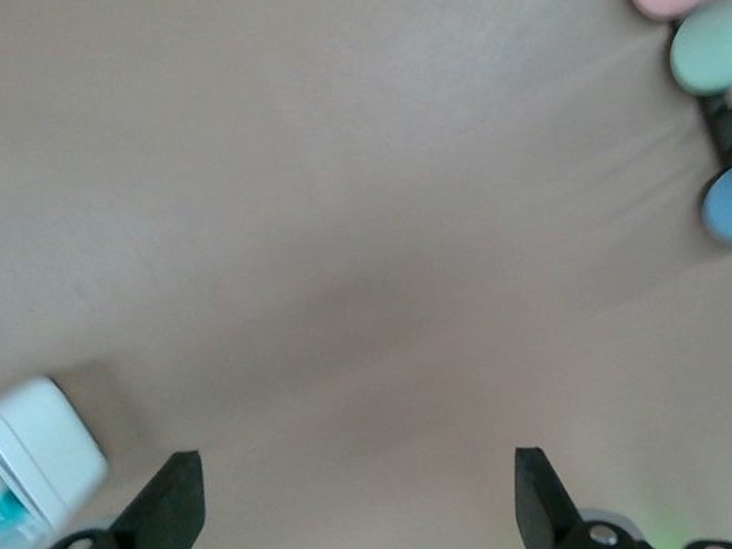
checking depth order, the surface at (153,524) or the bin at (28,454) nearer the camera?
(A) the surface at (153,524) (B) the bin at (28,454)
A
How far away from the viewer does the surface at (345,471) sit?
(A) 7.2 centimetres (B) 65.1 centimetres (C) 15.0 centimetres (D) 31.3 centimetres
B
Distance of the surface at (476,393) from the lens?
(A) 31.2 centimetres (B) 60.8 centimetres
B
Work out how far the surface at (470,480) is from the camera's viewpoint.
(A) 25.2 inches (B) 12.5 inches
A
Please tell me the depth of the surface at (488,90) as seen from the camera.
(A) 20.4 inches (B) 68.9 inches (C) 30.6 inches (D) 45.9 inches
A
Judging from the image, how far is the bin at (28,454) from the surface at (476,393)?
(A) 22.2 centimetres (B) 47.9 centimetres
B
